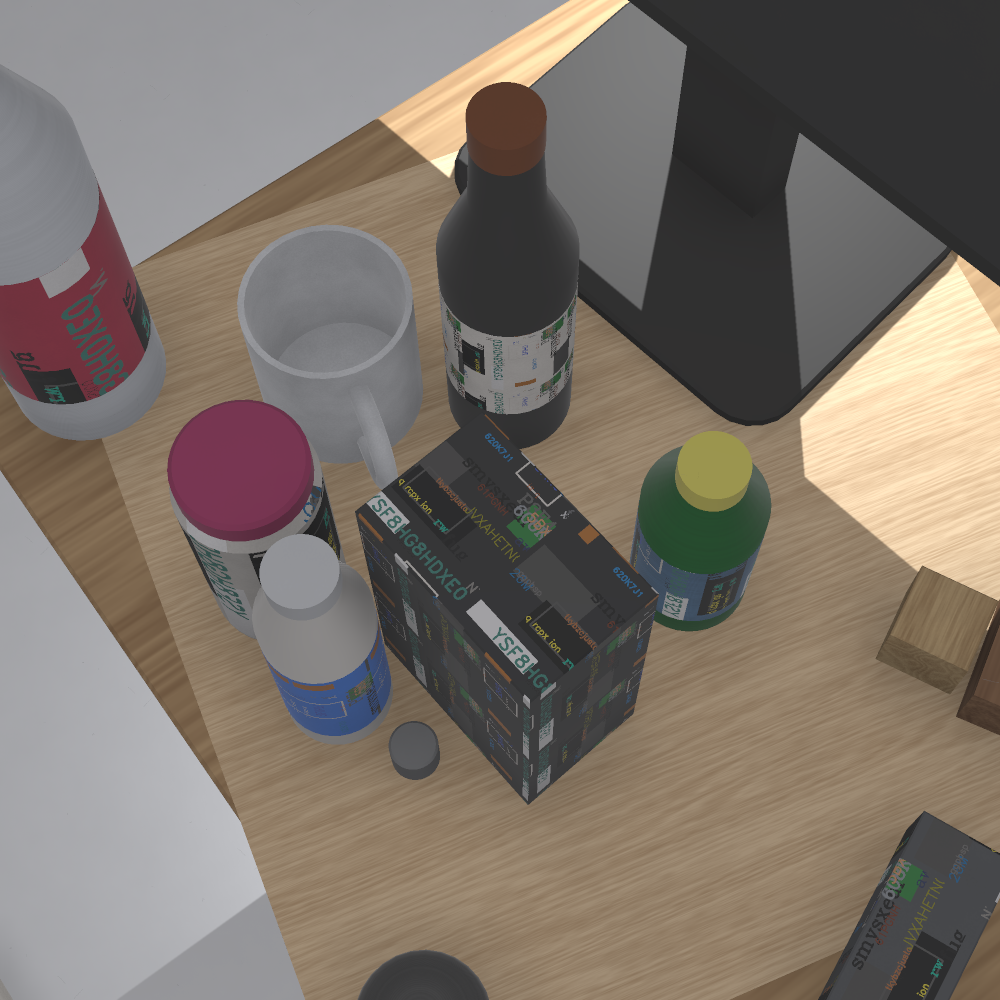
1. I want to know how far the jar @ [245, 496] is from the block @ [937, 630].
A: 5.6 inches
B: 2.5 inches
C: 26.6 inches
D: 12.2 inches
D: 12.2 inches
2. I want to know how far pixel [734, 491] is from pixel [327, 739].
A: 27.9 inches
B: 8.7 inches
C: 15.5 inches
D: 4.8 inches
B: 8.7 inches
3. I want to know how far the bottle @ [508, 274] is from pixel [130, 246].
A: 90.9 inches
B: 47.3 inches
B: 47.3 inches
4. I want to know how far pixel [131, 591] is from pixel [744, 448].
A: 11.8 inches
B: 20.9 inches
A: 11.8 inches
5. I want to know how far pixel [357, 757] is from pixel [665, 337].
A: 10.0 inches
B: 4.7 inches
A: 10.0 inches
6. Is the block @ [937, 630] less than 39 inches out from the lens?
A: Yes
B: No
A: Yes
